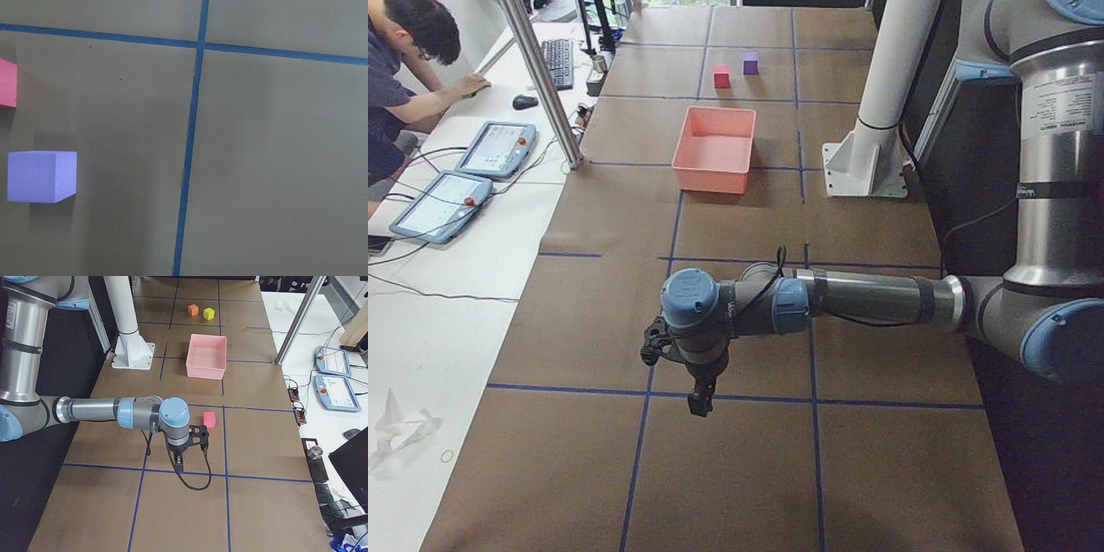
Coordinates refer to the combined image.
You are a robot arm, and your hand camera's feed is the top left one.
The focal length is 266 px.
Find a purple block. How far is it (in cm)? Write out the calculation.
Pixel: (41, 176)
Edges: (42, 150), (42, 202)
Size in pixels = 202 − 150 = 52 px
Physical size ≈ 6.3 cm
Distance from the camera = focal length × physical size ÷ size in pixels = 266 × 6.3 ÷ 52 = 32.2 cm
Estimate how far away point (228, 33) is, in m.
0.38
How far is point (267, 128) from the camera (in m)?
0.38
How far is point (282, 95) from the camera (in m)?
0.38
